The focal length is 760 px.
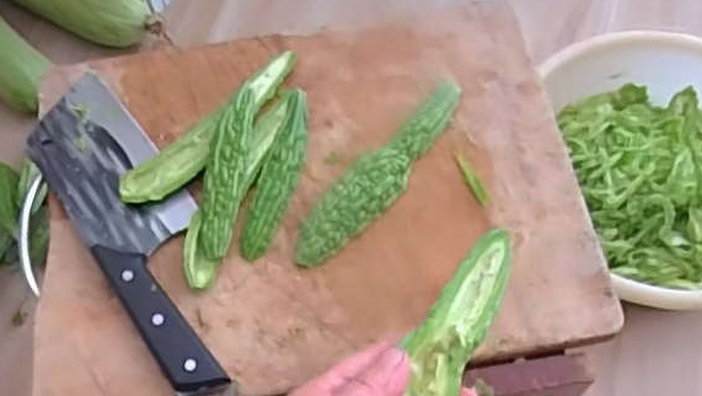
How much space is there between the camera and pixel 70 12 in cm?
88.0

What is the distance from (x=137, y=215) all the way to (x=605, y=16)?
64.8 centimetres

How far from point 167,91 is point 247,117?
0.09 metres

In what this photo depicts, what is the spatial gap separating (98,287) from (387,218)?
212 mm

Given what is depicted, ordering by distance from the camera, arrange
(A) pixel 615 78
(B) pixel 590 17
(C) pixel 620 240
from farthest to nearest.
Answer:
1. (B) pixel 590 17
2. (A) pixel 615 78
3. (C) pixel 620 240

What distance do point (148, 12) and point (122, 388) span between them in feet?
1.70

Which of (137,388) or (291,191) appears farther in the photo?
(291,191)

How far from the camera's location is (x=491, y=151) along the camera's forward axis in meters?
0.57

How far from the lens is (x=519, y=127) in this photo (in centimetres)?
57.8

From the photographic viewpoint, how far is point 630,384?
715mm

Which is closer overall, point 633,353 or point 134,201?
point 134,201

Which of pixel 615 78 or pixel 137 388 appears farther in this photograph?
pixel 615 78

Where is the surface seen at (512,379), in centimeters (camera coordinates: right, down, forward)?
(10.6, 11.9, 50.0)

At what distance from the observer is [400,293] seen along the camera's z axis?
0.52m

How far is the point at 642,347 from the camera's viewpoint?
727 mm

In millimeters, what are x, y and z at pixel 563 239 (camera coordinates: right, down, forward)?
(148, 29, 531)

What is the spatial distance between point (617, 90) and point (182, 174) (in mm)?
494

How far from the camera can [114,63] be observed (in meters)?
0.62

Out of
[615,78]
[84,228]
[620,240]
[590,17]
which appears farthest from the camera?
[590,17]

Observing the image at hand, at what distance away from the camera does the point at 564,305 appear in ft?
1.67

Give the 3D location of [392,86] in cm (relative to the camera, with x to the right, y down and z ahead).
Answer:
(3.2, -8.7, 59.5)

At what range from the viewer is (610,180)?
28.72 inches

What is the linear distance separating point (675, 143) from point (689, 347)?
7.85 inches
